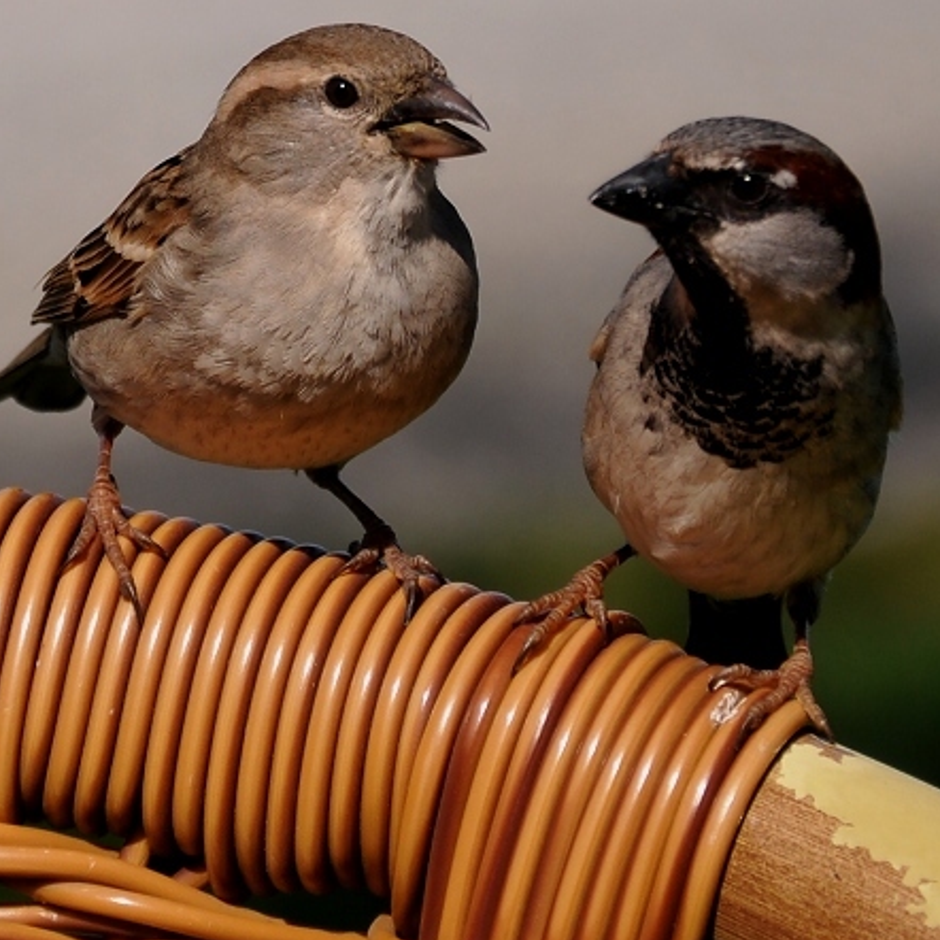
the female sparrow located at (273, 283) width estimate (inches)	2.6
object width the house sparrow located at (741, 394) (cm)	5.3
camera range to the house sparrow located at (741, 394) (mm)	583
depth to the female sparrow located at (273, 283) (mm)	616
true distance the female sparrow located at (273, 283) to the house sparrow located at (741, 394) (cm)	9.0
